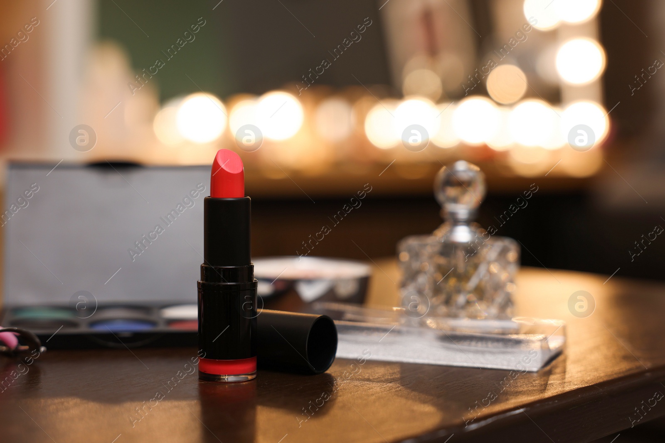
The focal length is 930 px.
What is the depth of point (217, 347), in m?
0.385
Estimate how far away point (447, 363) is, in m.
0.416
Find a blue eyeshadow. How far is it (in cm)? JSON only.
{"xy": [122, 325], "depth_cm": 44.7}
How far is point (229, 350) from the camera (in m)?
0.385
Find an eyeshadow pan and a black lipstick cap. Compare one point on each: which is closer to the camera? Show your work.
Eyeshadow pan: at (43, 323), depth ≈ 44.9 cm
Black lipstick cap: at (295, 342), depth ≈ 39.4 cm
Comparison: 39.4 < 44.9
Closer to the camera: black lipstick cap
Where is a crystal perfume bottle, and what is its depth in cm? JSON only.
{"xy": [459, 256], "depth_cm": 50.7}
